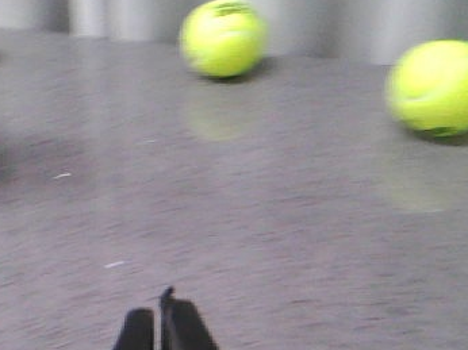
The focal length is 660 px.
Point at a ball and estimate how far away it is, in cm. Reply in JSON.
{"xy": [444, 89], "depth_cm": 45.1}
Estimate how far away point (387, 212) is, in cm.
40.6
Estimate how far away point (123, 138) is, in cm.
50.8
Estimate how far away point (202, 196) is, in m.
0.433
